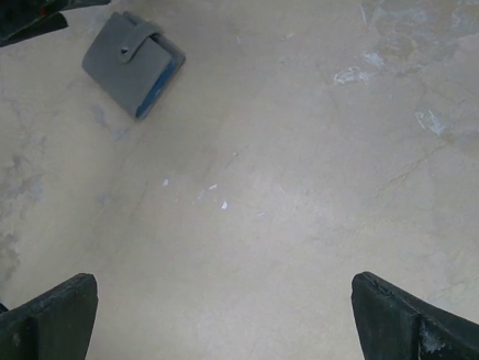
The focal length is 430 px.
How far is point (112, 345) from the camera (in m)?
0.444
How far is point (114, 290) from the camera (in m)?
0.448
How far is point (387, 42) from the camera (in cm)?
34.1
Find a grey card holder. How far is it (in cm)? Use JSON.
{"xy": [130, 58], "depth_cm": 43.5}
